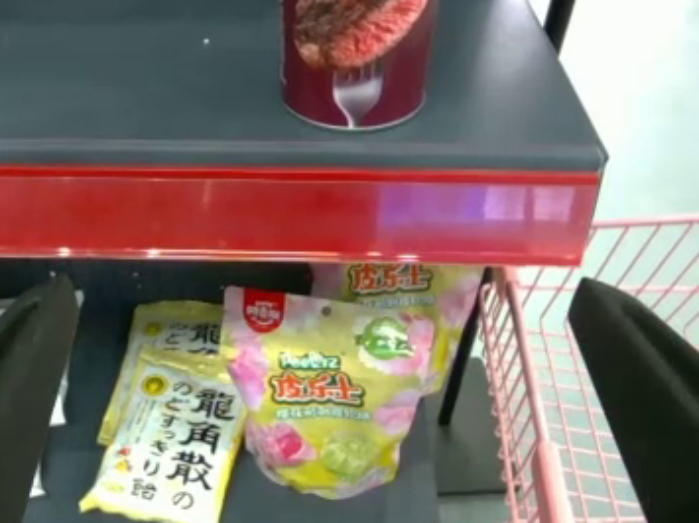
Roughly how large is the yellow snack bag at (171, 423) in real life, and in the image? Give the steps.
True size ≈ 17.8 cm
Endpoints: (148, 520), (189, 354)
Apparent size = √((189 - 148)² + (520 - 354)²) = 171 px
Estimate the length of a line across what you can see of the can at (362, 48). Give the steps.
True size ≈ 5.9 cm
Endpoints: (284, 48), (430, 48)
Apparent size = 430 - 284 = 146 px
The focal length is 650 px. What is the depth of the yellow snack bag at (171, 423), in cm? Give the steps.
Distance = focal length × true size / apparent size = 650 × 17.8 / 171 = 67.7 cm
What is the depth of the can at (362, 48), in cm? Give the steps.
Distance = focal length × true size / apparent size = 650 × 5.9 / 146 = 26.3 cm
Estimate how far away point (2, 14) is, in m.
0.383
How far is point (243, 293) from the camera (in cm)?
53.4
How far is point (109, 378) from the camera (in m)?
0.709
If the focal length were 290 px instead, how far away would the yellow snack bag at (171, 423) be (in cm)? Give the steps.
Distance = focal length × true size / apparent size = 290 × 17.8 / 171 = 30.2 cm
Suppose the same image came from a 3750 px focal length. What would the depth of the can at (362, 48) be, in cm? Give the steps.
Distance = focal length × true size / apparent size = 3750 × 5.9 / 146 = 151.5 cm
